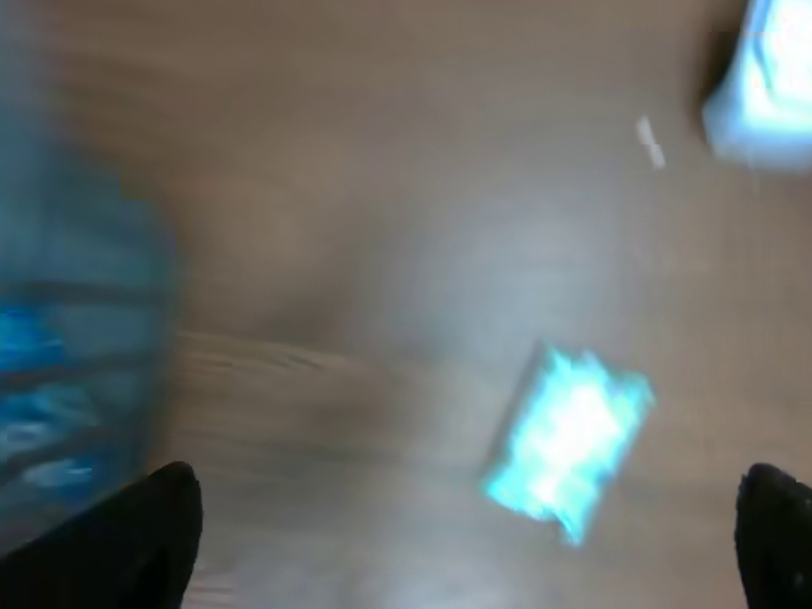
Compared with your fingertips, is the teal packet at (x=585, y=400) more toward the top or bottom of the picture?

top

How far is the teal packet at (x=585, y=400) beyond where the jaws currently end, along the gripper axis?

approximately 27.0 cm

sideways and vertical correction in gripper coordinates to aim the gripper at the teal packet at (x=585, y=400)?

9.1 cm to the right, 18.1 cm down

